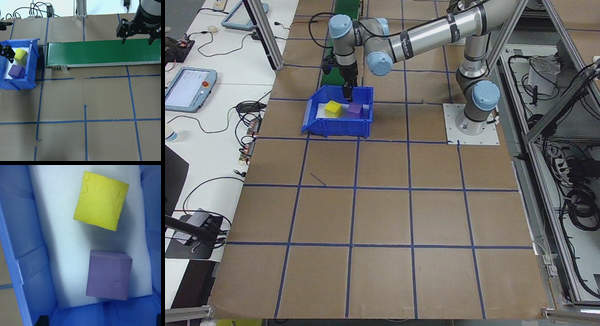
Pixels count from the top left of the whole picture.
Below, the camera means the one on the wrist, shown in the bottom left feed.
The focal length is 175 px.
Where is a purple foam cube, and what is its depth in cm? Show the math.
Pixel: (109, 275)
Endpoints: (88, 272), (130, 277)
Span in the image = √((130 - 88)² + (277 - 272)²) = 42 px
Physical span ≈ 5.7 cm
Distance = focal length · physical span / span in the image = 175 · 5.7 / 42 = 23.8 cm
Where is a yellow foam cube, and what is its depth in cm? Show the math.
Pixel: (100, 200)
Endpoints: (93, 225), (107, 177)
Span in the image = √((107 - 93)² + (225 - 177)²) = 50 px
Physical span ≈ 6.0 cm
Distance = focal length · physical span / span in the image = 175 · 6.0 / 50 = 21.0 cm
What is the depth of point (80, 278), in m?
0.306
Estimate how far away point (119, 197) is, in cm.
22.1
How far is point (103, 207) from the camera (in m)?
0.224
